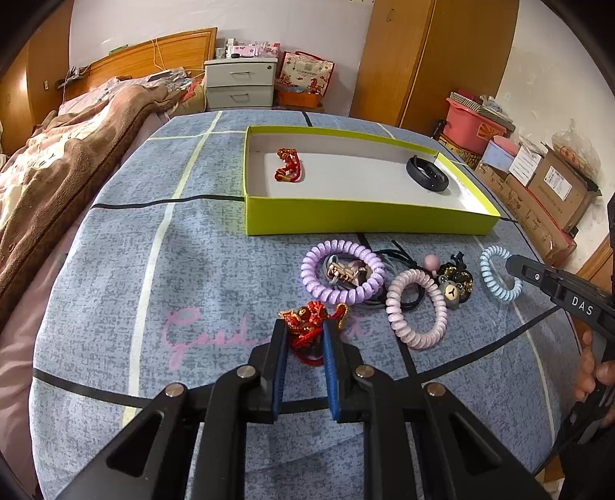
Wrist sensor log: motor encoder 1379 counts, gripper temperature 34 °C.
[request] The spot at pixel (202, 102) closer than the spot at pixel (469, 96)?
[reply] No
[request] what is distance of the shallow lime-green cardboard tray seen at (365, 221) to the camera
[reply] About 173 mm
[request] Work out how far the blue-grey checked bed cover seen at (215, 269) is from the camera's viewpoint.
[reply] About 147 mm
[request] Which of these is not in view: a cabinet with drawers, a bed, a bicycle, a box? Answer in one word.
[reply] Bicycle
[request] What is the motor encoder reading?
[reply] 1379 counts
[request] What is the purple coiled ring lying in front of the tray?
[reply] A spiral hair tie
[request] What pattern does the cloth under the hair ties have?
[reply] It is a mottled blue-grey with dark and pale lines crossing it.
